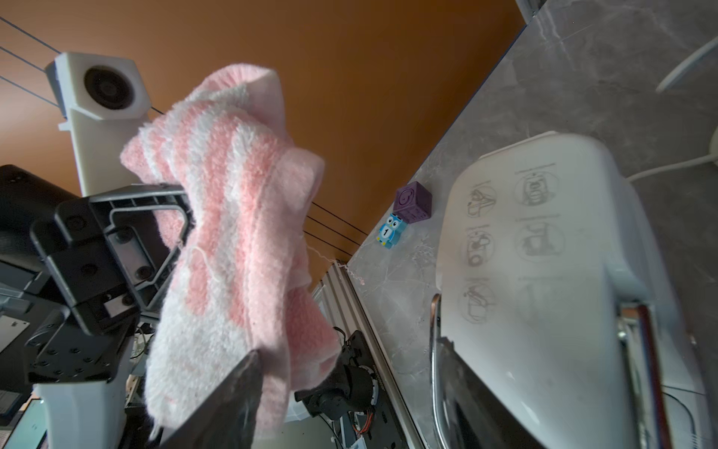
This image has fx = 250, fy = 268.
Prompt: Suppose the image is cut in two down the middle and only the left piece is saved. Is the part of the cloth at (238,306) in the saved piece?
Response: Yes.

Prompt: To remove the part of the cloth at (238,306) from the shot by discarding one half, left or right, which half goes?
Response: Left.

